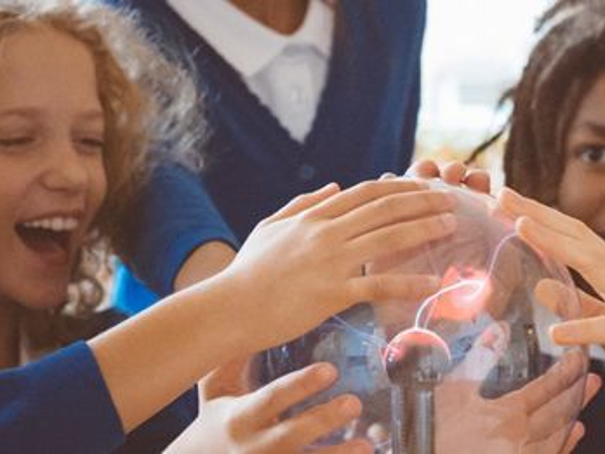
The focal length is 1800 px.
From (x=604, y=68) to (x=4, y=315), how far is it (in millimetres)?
490

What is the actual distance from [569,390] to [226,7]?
57 centimetres

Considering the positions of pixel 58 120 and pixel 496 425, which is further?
pixel 58 120

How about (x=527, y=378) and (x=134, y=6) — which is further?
(x=134, y=6)

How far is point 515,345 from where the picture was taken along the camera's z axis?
0.88 metres

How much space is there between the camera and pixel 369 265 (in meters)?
0.89

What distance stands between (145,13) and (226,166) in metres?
0.13

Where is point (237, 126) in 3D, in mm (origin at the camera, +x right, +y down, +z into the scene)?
(-50, -77, 1386)

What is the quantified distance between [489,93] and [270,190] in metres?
2.44

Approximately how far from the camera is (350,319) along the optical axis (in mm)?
883

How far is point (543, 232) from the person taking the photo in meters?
0.89

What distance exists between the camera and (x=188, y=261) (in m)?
1.25

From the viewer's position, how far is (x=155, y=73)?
1.36 meters

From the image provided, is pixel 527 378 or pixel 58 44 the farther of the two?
pixel 58 44

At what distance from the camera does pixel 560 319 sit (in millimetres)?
885

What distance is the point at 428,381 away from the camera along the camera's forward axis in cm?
86

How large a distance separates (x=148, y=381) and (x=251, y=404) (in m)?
0.05

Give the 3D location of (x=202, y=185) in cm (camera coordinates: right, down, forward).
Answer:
(-8, -3, 139)

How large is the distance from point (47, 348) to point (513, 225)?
55 centimetres

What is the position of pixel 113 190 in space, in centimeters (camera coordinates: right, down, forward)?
(-14, -3, 136)

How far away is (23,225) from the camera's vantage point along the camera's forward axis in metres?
1.27
